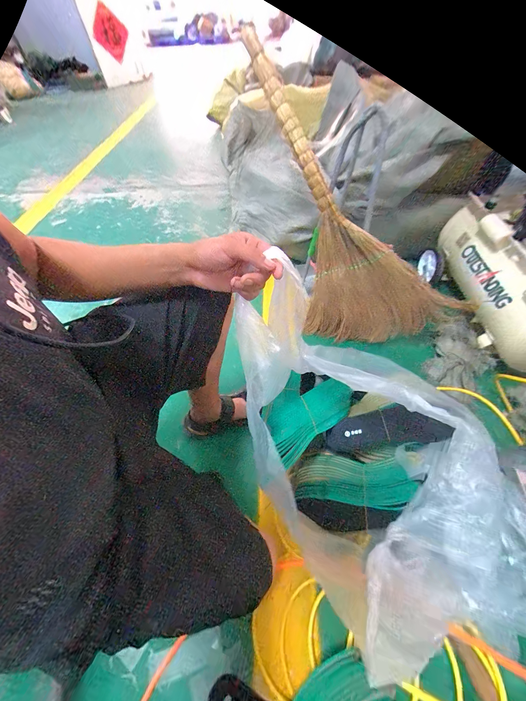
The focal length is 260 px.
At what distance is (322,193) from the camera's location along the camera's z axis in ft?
2.266

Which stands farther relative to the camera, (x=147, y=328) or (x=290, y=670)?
(x=290, y=670)

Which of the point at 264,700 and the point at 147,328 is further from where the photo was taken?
the point at 264,700

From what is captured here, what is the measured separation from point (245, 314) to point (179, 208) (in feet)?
5.138

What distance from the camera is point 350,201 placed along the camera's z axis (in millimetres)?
956

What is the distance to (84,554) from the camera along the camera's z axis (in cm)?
36.6

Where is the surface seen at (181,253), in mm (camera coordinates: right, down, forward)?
(-98, -117, 310)

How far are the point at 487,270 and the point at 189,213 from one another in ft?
4.764

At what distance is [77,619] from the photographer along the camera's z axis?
0.341 meters

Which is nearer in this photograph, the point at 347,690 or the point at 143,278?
the point at 143,278

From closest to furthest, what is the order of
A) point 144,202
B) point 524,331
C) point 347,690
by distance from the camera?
point 347,690 < point 524,331 < point 144,202

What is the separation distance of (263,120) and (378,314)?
983 millimetres

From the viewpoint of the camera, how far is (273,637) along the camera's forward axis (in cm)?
49.2

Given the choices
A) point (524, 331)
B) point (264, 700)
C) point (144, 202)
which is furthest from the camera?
point (144, 202)

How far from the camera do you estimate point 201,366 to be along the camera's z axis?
0.461 metres

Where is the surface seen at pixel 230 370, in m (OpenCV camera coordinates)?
(-0.090, 0.055, 0.720)

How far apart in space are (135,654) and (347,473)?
1.749ft

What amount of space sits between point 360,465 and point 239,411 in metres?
0.320

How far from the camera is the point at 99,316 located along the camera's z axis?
367 mm

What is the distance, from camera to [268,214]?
1.044 m

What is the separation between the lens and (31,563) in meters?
0.329

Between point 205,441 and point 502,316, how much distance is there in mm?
881

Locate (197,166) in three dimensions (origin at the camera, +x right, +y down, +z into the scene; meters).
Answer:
(-0.513, -1.447, 2.038)
